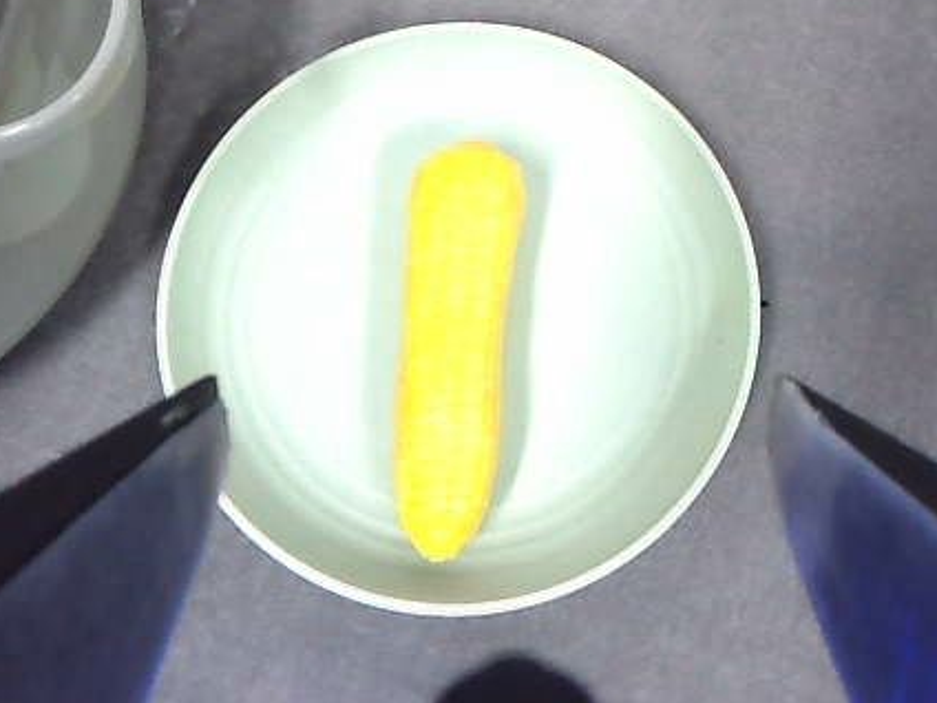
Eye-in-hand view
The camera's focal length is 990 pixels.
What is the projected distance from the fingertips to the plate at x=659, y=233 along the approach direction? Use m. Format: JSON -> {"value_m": 0.213}
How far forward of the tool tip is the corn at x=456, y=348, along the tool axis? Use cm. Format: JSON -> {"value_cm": 15.9}
